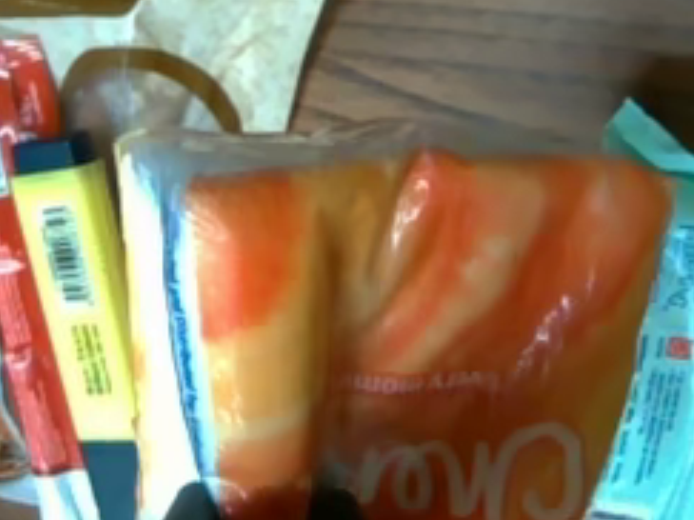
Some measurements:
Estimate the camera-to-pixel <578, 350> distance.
about 101 mm
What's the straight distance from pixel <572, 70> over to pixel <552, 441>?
about 143 mm
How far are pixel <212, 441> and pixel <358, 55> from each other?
about 176 mm
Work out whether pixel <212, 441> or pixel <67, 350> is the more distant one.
pixel <67, 350>
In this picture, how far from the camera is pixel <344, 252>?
about 91 mm
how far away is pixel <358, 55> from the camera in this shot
about 247 mm
